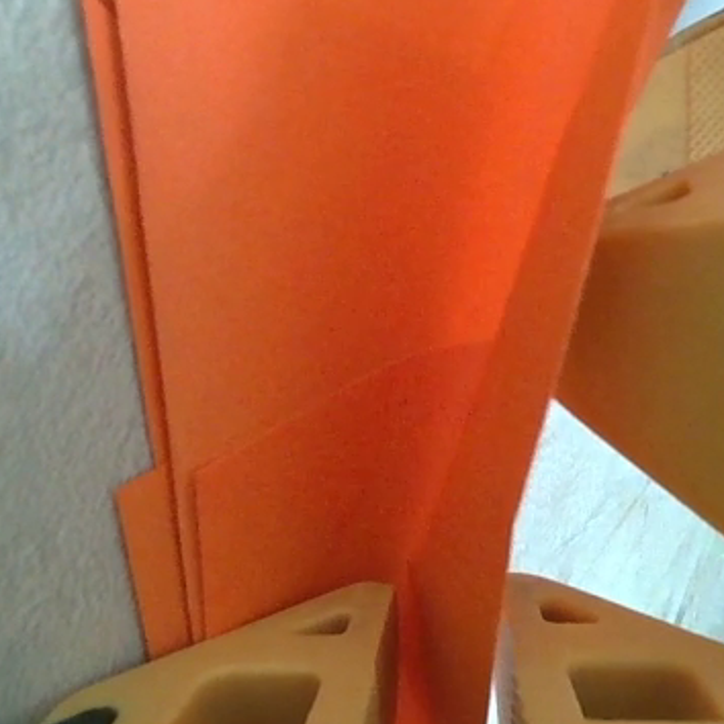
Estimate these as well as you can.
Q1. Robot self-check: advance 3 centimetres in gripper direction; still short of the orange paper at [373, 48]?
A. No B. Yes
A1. A. No

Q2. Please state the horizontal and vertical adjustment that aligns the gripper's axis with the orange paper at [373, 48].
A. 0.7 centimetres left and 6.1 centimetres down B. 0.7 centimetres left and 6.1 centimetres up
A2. B. 0.7 centimetres left and 6.1 centimetres up

